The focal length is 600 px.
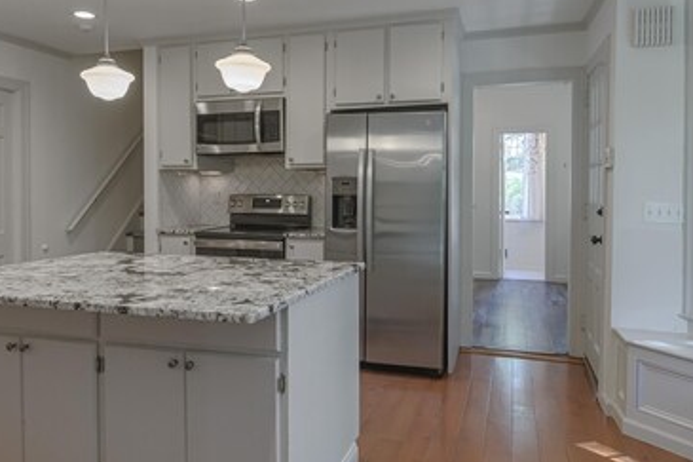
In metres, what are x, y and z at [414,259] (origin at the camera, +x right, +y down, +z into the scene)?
(0.46, 0.20, 4.18)

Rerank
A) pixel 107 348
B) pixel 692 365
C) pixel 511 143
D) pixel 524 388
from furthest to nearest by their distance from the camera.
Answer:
pixel 511 143 → pixel 524 388 → pixel 692 365 → pixel 107 348

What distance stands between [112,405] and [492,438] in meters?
1.94

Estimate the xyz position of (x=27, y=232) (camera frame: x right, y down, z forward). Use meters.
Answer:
(-2.64, 0.02, 4.80)

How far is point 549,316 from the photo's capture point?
6236 mm

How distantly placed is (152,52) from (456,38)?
2.41m

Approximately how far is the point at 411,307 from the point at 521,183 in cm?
559

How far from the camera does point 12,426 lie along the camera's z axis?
7.43ft

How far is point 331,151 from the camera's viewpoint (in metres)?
4.30

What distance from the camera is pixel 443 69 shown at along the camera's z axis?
4.19 meters

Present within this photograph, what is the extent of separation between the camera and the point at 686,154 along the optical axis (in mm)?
3371

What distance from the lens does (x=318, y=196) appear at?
4833 mm

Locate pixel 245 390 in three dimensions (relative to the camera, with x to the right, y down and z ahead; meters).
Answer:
(-0.34, 0.53, 1.99)

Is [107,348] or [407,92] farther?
[407,92]

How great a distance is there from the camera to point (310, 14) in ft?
13.7

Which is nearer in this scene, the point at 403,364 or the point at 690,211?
the point at 690,211

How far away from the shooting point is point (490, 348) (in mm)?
4928

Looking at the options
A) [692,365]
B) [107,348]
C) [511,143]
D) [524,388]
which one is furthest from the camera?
[511,143]

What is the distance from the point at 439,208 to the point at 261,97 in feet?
5.23

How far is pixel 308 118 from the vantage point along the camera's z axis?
4467mm

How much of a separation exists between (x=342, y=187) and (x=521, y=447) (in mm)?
2063

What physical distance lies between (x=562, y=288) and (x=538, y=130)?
7.39ft

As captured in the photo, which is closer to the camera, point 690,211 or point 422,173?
point 690,211
